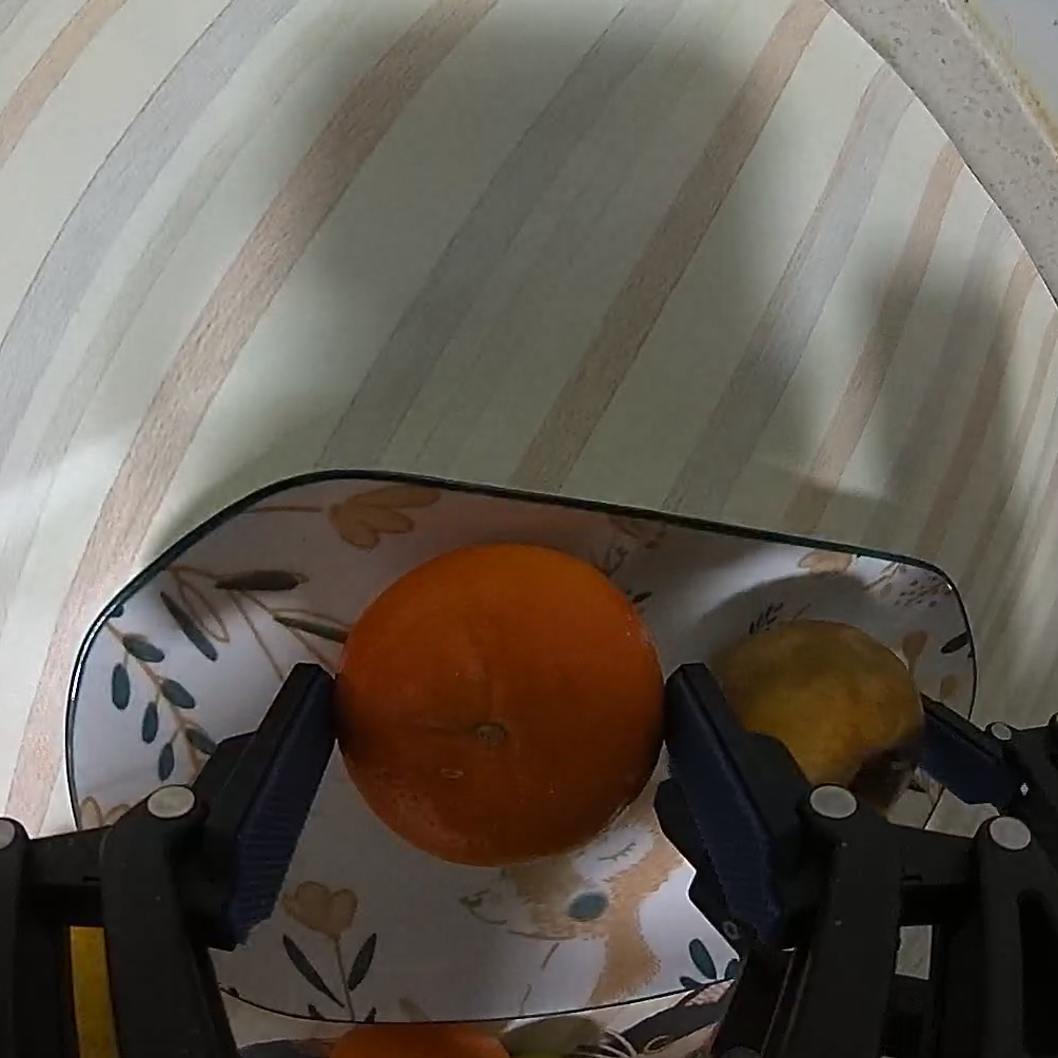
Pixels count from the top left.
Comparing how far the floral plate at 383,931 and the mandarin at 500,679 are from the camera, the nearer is the mandarin.
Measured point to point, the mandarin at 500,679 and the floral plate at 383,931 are 11.2 centimetres apart.
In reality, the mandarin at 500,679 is 5.8 centimetres wide.
